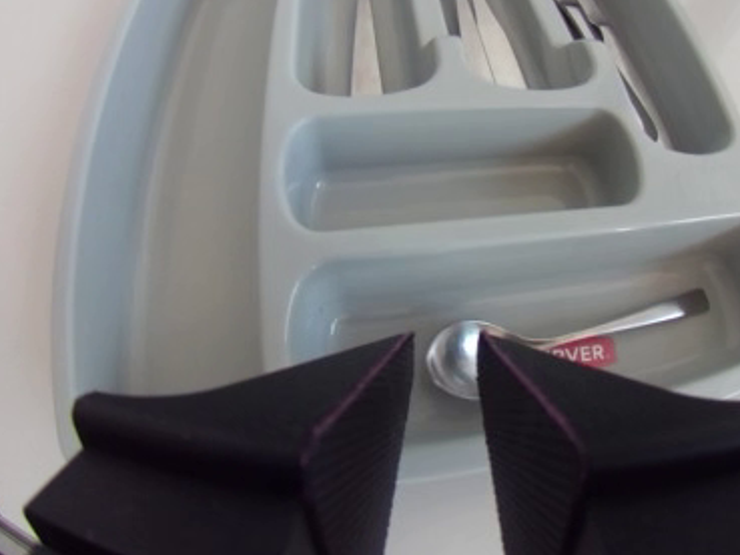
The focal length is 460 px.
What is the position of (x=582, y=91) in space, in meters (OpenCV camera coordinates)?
(0.079, -0.070, 0.149)

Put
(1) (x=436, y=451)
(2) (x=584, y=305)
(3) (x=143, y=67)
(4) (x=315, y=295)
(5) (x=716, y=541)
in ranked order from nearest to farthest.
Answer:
(5) (x=716, y=541) → (1) (x=436, y=451) → (4) (x=315, y=295) → (2) (x=584, y=305) → (3) (x=143, y=67)

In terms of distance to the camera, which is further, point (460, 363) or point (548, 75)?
point (548, 75)

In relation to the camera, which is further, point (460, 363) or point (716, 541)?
point (460, 363)

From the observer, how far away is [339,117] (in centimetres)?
14.8

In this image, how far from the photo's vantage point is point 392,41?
0.215 metres

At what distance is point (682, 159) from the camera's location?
0.141 m

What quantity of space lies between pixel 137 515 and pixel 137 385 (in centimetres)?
14.6

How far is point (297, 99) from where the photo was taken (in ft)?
0.493

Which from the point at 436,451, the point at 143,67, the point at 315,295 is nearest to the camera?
the point at 436,451

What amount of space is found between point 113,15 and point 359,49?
197mm

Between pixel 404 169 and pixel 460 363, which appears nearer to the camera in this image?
pixel 460 363

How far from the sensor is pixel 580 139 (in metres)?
0.158

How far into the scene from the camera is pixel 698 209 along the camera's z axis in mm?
137

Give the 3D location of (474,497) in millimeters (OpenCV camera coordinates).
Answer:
(34, 80, 146)

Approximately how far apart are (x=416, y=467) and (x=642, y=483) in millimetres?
93

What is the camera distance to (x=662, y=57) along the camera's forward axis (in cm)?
17.7

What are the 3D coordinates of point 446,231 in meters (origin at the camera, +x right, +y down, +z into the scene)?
(0.023, -0.014, 0.137)

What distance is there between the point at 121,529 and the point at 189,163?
0.190 metres

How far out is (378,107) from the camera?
0.149 metres

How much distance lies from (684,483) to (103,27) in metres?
0.360

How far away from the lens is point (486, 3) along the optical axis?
22.1cm

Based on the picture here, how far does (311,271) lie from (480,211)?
75 millimetres
